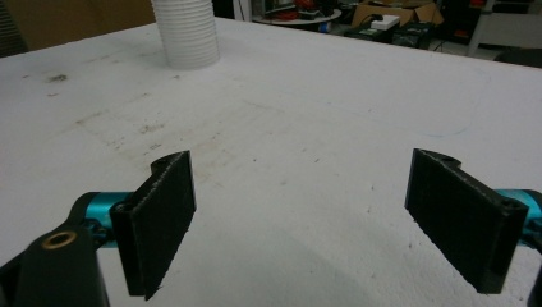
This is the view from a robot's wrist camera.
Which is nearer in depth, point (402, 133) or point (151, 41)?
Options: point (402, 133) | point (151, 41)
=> point (402, 133)
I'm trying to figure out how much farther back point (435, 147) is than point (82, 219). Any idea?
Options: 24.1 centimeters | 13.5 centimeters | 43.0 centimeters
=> 13.5 centimeters
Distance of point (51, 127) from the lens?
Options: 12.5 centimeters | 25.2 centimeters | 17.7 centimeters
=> 25.2 centimeters
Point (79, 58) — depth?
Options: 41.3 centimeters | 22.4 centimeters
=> 41.3 centimeters
